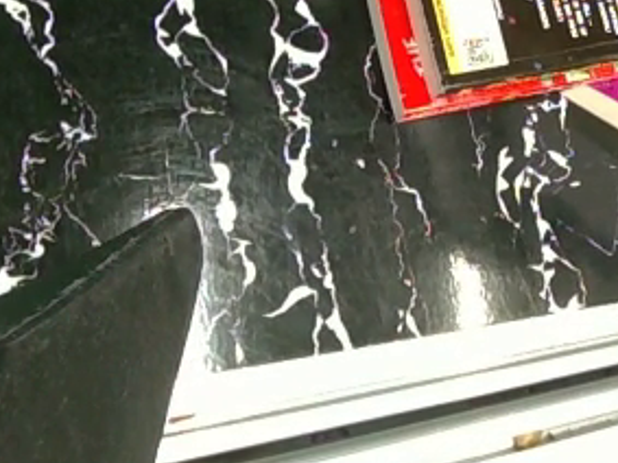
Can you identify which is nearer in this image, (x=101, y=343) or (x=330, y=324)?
(x=101, y=343)

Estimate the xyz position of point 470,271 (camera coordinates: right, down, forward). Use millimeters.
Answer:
(77, 19, 404)

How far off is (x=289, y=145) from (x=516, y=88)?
0.350 feet

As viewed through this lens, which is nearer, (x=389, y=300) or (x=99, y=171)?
(x=99, y=171)

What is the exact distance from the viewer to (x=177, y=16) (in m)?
0.359

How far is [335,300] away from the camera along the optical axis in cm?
38.0

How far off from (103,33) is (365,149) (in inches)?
4.75

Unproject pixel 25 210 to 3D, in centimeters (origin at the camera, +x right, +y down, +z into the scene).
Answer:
(-10.4, -0.9, 33.9)

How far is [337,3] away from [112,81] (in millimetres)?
105

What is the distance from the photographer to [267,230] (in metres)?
0.371

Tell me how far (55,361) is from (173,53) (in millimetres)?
273

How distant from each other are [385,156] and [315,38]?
6.2cm

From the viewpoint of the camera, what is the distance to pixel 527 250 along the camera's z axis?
1.364ft

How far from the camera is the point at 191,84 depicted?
36.0cm

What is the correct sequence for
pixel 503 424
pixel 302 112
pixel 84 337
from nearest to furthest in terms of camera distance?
pixel 84 337 < pixel 302 112 < pixel 503 424

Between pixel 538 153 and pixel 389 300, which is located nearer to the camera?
pixel 389 300

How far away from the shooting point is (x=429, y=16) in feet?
1.174

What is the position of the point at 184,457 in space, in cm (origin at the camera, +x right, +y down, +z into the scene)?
(-4.7, 8.7, 36.1)

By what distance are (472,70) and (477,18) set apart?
0.95 inches

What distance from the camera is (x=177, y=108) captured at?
0.359m

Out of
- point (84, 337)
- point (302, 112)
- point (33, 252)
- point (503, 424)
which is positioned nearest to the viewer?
point (84, 337)

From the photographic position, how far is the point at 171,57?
0.358 m

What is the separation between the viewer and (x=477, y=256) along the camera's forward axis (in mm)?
405
